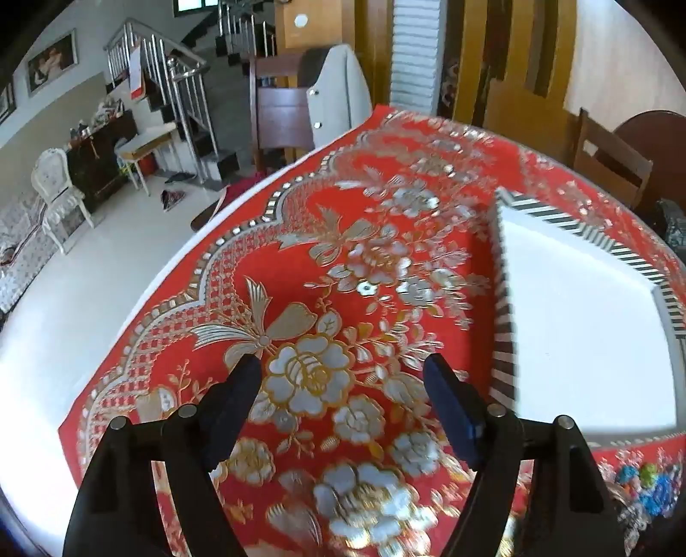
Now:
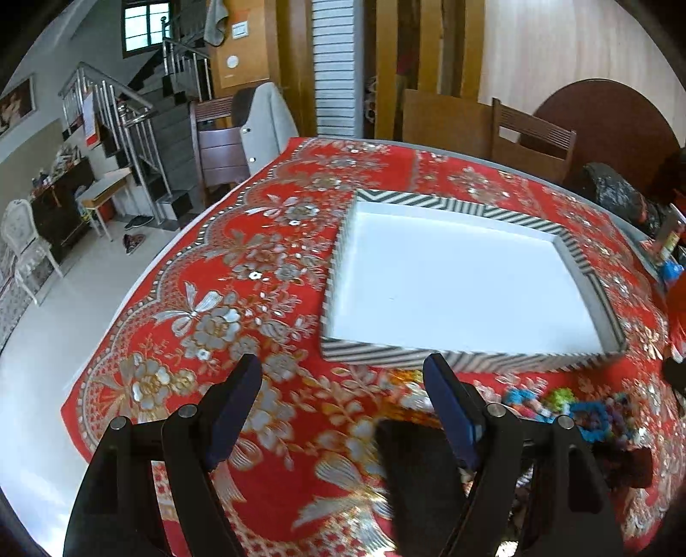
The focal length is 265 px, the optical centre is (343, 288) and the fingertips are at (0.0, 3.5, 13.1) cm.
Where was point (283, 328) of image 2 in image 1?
[420, 389]
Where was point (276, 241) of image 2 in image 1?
[391, 237]
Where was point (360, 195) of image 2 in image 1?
[501, 197]
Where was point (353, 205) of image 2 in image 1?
[495, 208]
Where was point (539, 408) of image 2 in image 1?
[637, 485]
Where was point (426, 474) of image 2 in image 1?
out of view
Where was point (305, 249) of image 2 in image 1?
[434, 258]
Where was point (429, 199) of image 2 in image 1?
[568, 220]
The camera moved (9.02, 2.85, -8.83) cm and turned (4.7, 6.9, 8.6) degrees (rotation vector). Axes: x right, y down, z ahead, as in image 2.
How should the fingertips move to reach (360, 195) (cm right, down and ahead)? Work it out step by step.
Match in image 1: (501, 197)
Lens distortion: too large to triangulate
Estimated depth ≈ 33.0 cm
Right of the camera ≈ 2.2 cm
Down from the camera ≈ -12.1 cm
From the fingertips = (right, down, depth) − fingertips = (2.2, -12.1, 33.0) − (0.0, 3.5, 13.1) = (2.2, -15.6, 19.9) cm
Between the fingers? no
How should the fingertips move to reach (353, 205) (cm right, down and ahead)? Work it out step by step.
Match in image 1: (495, 208)
Lens distortion: too large to triangulate
Estimated depth ≈ 31.1 cm
Right of the camera ≈ 1.2 cm
Down from the camera ≈ -10.1 cm
From the fingertips = (right, down, depth) − fingertips = (1.2, -10.1, 31.1) − (0.0, 3.5, 13.1) = (1.2, -13.6, 18.0) cm
Between the fingers? no
